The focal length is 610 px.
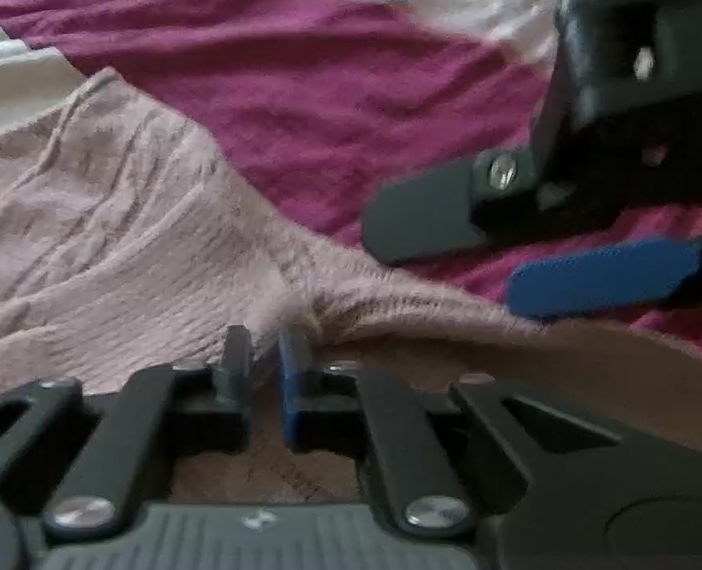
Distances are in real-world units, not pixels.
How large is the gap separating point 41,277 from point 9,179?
0.262ft

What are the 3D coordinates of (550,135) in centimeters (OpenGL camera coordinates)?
(3.0, 2.1, -8.3)

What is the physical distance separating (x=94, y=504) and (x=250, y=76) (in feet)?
0.944

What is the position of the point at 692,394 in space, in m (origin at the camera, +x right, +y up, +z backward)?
(0.111, -0.039, -0.172)

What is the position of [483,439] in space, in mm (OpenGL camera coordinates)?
(20, -23, -85)

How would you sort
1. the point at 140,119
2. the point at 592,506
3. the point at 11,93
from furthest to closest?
the point at 11,93 → the point at 140,119 → the point at 592,506

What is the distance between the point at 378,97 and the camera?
0.295 m

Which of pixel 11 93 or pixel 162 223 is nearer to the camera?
pixel 162 223

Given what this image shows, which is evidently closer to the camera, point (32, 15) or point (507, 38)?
point (507, 38)

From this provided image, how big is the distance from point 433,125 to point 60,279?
0.182 metres

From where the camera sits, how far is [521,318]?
0.592ft

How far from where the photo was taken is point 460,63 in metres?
0.316

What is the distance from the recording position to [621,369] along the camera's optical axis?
6.98 inches

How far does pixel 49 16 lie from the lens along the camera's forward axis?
1.258 feet

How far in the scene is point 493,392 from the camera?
0.096 metres

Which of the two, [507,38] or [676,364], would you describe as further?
[507,38]

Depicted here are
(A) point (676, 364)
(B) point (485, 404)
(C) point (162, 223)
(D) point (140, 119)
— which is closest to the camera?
(B) point (485, 404)

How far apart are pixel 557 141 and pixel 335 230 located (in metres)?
0.170

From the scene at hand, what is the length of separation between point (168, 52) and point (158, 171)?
0.126 metres

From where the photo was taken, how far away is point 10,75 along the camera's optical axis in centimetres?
30.9

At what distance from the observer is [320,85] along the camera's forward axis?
30.5cm

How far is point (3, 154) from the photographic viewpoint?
26.7cm

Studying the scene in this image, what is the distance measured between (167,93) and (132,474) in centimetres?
28.3
